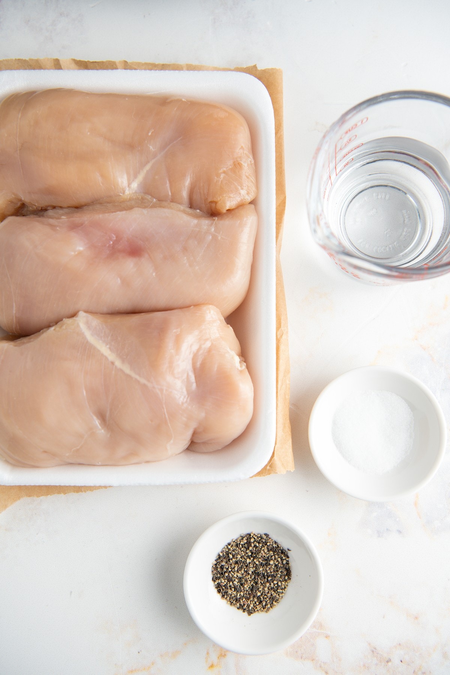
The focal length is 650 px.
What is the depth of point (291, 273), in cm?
39.7
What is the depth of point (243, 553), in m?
0.376
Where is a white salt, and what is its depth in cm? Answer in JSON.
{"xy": [374, 431], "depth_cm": 38.1}
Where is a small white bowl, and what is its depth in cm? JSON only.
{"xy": [258, 623], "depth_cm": 37.4}
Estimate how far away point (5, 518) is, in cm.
39.4
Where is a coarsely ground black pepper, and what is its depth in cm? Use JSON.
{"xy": [251, 572], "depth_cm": 37.6}
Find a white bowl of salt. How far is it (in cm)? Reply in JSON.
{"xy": [377, 433], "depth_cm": 38.1}
